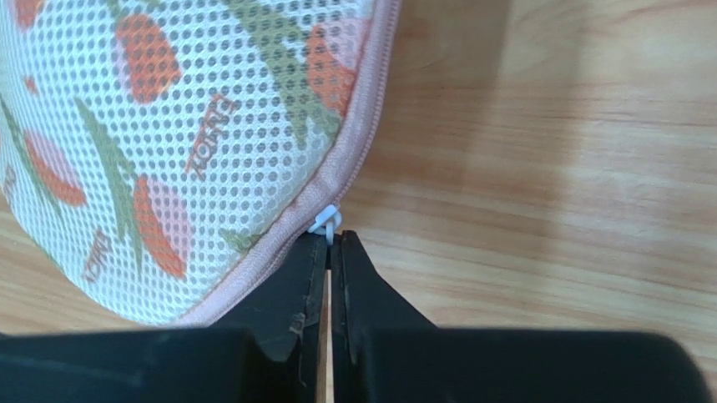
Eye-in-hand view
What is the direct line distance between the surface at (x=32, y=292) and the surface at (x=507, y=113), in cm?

23.7

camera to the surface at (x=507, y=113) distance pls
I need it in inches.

6.7

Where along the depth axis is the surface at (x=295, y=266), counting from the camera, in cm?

11.1

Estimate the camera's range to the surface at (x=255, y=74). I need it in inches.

5.0

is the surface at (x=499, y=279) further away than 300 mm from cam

No.

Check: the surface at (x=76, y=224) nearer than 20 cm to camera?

Yes.

